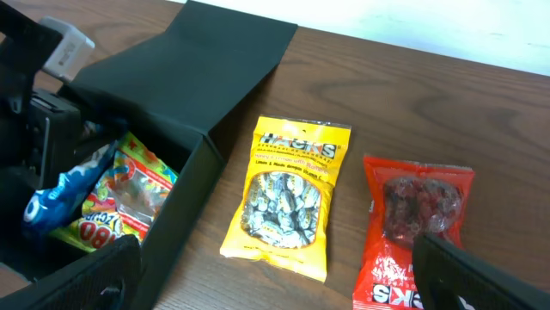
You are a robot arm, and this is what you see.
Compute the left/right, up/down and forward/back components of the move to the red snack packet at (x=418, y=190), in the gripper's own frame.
0.146 m right, 0.078 m down and 0.167 m forward
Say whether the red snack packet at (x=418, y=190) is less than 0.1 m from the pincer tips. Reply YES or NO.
NO
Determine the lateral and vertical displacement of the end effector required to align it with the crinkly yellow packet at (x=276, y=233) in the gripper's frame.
0.003 m right and 0.122 m down
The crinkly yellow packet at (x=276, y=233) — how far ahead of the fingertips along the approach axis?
approximately 0.154 m
